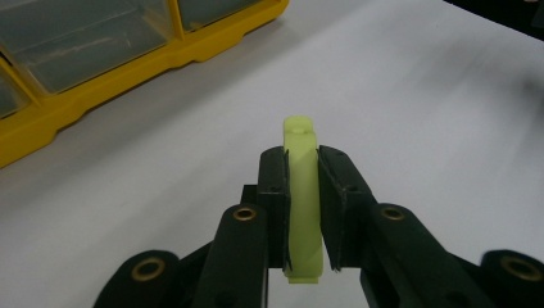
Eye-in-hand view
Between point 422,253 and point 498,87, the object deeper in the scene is point 498,87.
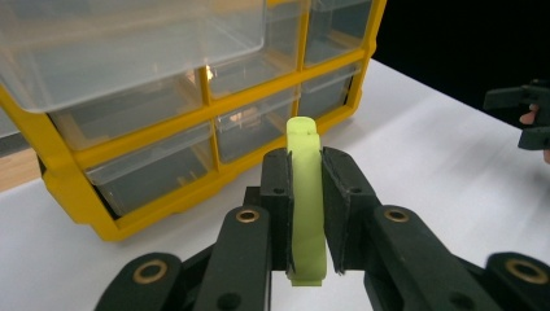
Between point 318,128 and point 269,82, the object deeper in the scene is point 318,128.
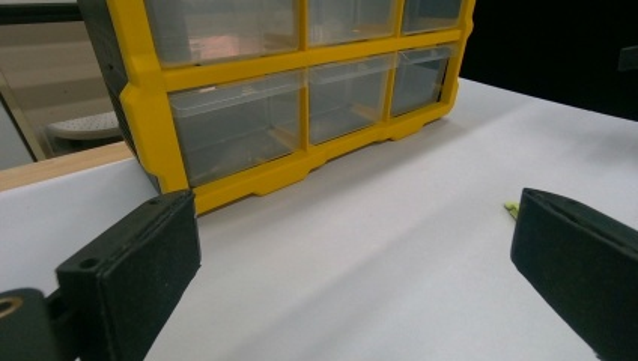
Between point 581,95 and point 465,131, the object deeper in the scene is point 581,95.
